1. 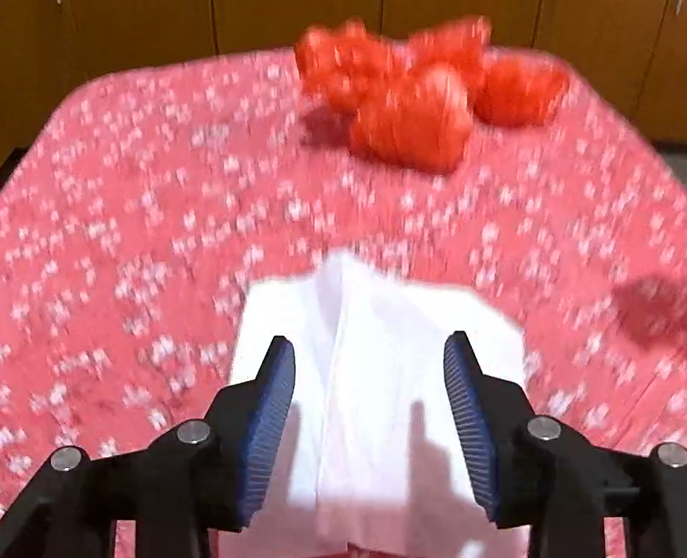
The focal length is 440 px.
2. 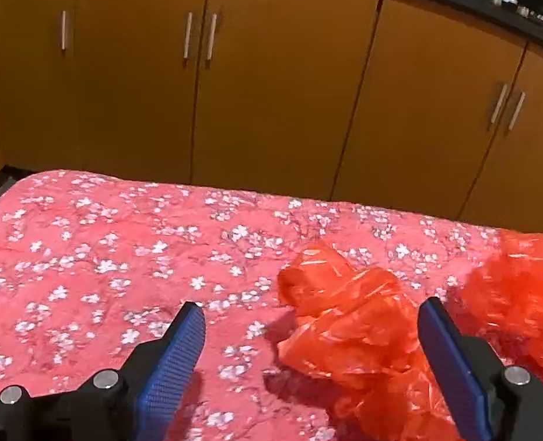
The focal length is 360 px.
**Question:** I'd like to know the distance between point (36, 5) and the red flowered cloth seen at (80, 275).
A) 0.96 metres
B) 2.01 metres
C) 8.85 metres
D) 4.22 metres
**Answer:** A)

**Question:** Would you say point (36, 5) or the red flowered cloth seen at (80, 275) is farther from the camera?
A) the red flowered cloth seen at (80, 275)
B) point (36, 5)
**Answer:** B)

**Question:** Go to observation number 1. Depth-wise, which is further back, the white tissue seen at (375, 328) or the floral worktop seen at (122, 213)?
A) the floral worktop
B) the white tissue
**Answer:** A)

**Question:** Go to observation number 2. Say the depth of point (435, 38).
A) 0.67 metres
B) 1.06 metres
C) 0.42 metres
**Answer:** A)

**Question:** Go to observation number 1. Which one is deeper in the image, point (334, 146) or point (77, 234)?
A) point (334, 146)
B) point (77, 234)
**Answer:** A)

